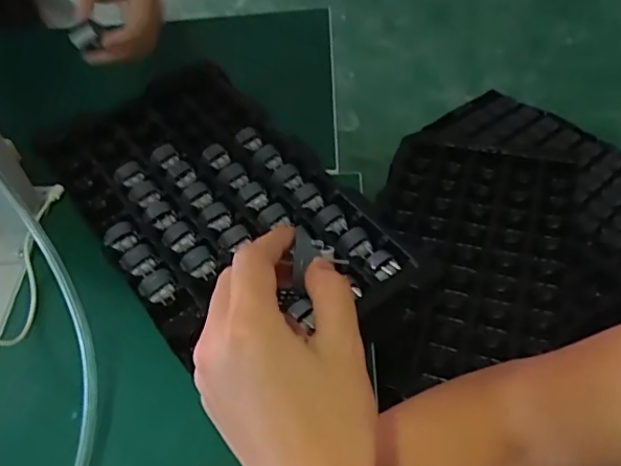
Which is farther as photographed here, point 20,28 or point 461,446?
point 20,28

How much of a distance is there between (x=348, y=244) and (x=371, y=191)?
3.566 ft

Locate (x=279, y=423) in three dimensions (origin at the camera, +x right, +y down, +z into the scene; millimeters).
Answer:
(-13, 78, 245)

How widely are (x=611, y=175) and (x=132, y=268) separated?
23.95 inches

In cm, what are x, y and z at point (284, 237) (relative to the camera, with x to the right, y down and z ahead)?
(-1.3, 0.2, 30.5)

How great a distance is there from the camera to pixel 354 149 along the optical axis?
1640 millimetres

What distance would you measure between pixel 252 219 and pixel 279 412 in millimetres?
272

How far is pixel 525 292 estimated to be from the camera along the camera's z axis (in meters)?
0.565

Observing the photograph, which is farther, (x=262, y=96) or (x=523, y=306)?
(x=262, y=96)

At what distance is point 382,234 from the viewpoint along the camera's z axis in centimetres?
48.0

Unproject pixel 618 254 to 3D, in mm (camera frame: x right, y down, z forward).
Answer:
(332, 24, 647)

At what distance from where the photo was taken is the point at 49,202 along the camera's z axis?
56.3 centimetres

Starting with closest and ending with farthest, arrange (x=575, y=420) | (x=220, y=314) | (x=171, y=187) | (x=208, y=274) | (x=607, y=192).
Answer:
(x=220, y=314), (x=575, y=420), (x=208, y=274), (x=171, y=187), (x=607, y=192)

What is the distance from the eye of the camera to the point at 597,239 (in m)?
0.659

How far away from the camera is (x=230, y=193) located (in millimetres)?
525

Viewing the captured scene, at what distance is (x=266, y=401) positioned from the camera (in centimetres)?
24.6

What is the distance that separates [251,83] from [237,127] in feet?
0.756

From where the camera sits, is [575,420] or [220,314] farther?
[575,420]

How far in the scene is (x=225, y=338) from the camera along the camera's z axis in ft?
0.834

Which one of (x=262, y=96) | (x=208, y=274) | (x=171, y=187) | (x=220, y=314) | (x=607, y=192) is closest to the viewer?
(x=220, y=314)

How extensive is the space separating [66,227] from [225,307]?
0.976 ft

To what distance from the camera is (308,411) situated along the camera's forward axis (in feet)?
0.816

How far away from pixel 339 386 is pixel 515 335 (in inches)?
12.84
